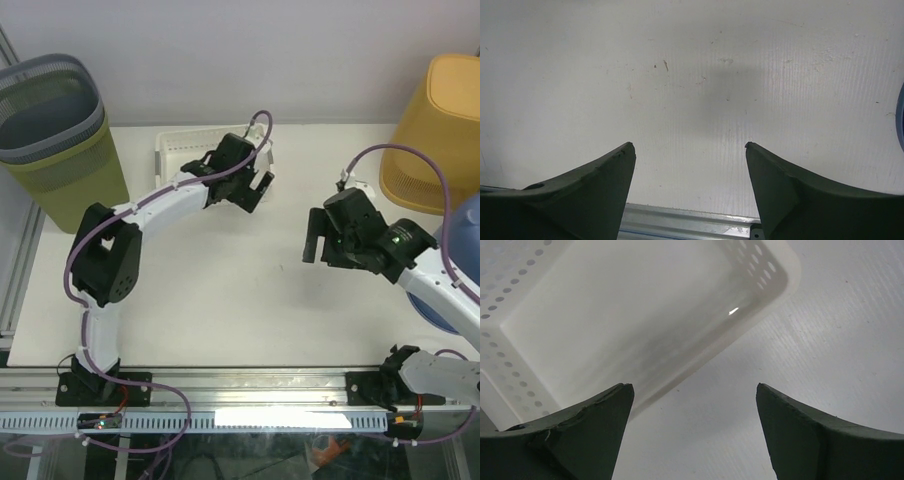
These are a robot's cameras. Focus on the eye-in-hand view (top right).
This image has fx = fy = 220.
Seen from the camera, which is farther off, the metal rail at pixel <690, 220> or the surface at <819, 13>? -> the metal rail at pixel <690, 220>
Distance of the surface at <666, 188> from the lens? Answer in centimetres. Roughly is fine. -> approximately 35 cm
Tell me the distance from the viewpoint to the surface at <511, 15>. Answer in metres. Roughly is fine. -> approximately 0.34 m
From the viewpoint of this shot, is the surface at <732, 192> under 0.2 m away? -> no
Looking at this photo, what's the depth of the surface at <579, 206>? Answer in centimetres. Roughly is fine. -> approximately 8 cm
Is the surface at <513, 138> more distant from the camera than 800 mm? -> no
